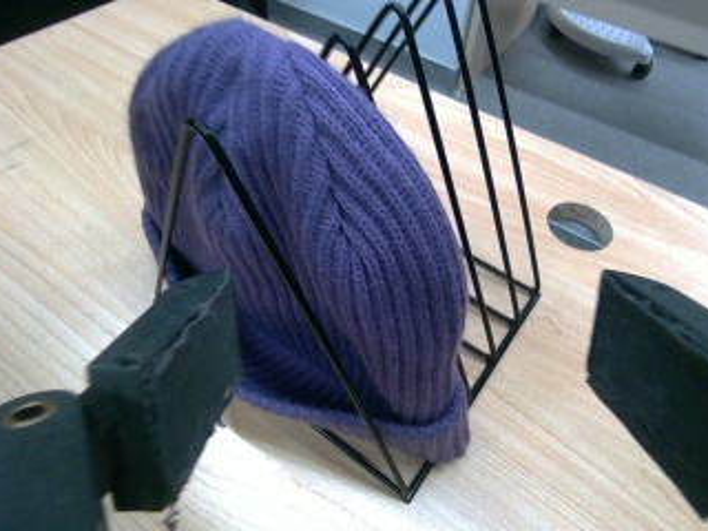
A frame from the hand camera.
**Let me know the depth of point x=543, y=25. Answer in a sentence.**
Point x=543, y=25 lies at roughly 176.0 cm from the camera.

**Let me know the depth of point x=169, y=29. Answer in a sentence.**
Point x=169, y=29 lies at roughly 51.4 cm from the camera.

**Let me know the depth of point x=228, y=372. Answer in a sentence.**
Point x=228, y=372 lies at roughly 9.4 cm from the camera.

**Let me know the depth of point x=512, y=204. Answer in a sentence.**
Point x=512, y=204 lies at roughly 36.9 cm from the camera.

**Let me know the depth of point x=330, y=193. Answer in a sentence.**
Point x=330, y=193 lies at roughly 15.0 cm from the camera.

**Let me know the depth of point x=436, y=401. Answer in a sentence.**
Point x=436, y=401 lies at roughly 19.6 cm from the camera.

